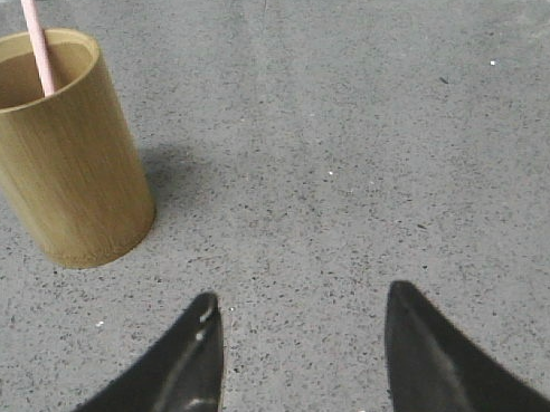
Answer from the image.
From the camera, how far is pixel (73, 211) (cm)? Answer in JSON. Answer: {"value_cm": 32.6}
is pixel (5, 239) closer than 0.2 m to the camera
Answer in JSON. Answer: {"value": false}
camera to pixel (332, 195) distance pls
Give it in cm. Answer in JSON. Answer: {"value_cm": 39.2}
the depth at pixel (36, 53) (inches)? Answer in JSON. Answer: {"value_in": 12.5}
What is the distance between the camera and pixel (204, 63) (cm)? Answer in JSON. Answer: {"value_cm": 52.5}
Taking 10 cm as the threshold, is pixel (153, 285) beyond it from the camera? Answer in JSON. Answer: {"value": true}
